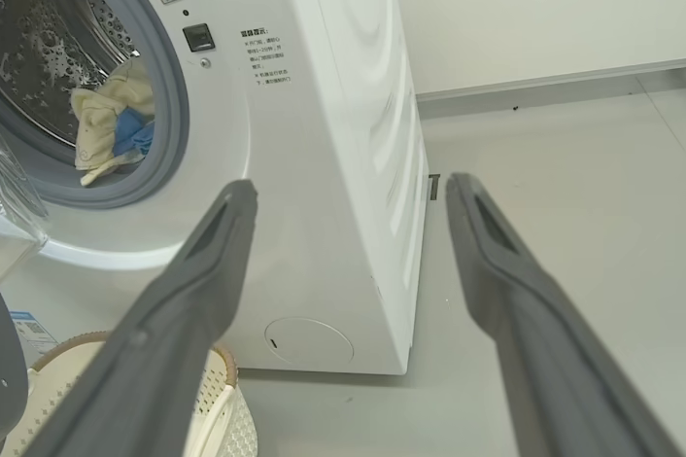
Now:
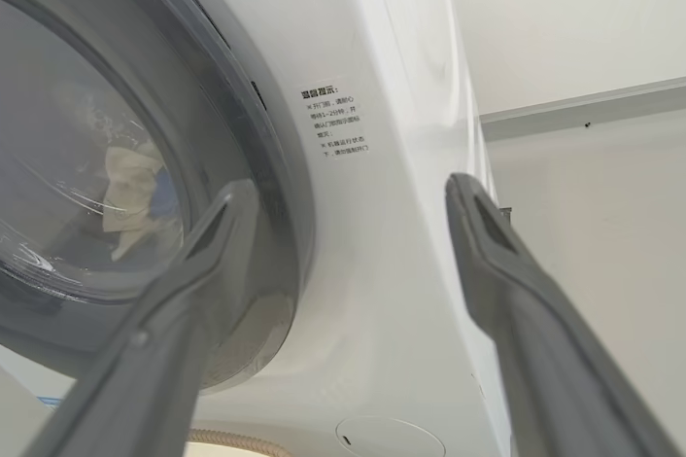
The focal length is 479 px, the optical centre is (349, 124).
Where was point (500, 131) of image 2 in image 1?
[438, 110]
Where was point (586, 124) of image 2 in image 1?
[514, 108]
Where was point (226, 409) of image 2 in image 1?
hidden
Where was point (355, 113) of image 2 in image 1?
[280, 50]
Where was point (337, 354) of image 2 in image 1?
[266, 260]
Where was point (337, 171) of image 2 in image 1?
[267, 97]
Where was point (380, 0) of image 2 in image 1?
out of view
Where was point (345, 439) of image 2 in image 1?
[272, 343]
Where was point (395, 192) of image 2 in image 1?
[311, 116]
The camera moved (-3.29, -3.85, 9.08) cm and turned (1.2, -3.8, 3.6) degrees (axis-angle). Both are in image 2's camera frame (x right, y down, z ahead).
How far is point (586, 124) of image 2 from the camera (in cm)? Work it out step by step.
In image 1: (514, 108)
Lens distortion: small
With the camera's turn undone = (514, 108) rotated by (-1.2, 3.8, -3.6) degrees = (549, 106)
Parallax in x = 549 - 586 = -37 px
Pixels from centre = 549 - 349 = 200 px
Depth = (focal length * move right - pixels from centre * move ahead) / parallax = (479 * (-3.29) - 200 * 9.08) / (-37) = (-1575.91 - 1816) / (-37) = -3391.91 / (-37) = 91.7 cm
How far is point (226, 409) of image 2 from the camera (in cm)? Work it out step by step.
In image 1: hidden, so can't triangulate
Estimated depth ~ 48.2 cm
